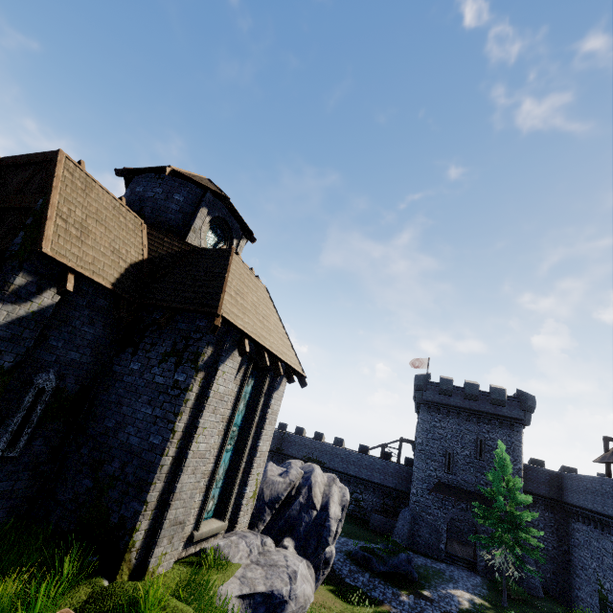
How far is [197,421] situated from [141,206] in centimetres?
885

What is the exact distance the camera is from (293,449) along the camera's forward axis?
40.2 metres

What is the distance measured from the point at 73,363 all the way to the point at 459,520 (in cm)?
4396

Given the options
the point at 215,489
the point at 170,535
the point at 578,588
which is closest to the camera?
the point at 170,535

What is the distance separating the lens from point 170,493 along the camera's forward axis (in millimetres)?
7180

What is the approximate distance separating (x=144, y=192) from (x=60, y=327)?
7.01 meters

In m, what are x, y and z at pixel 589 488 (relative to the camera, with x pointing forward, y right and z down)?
(25.48, 23.53, 15.17)

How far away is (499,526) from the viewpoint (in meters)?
21.5

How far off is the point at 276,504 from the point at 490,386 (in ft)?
98.8

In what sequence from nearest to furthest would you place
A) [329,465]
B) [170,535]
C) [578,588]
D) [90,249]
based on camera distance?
[170,535]
[90,249]
[578,588]
[329,465]

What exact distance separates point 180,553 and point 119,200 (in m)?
10.5

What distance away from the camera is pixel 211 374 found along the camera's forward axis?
323 inches

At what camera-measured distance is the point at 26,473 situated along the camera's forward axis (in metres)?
7.15

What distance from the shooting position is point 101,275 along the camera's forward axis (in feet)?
25.9

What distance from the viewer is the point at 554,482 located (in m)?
30.8

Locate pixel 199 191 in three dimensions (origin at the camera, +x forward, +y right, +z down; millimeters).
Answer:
(12727, -4434, -4792)

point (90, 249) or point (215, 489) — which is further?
point (215, 489)

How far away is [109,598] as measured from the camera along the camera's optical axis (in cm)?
552

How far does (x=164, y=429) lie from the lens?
23.9 ft

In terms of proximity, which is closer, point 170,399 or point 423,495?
point 170,399

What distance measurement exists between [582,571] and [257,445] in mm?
34181

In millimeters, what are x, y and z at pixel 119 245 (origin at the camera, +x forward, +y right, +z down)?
(9141, -5584, -1814)

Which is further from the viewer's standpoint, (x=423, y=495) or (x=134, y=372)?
(x=423, y=495)
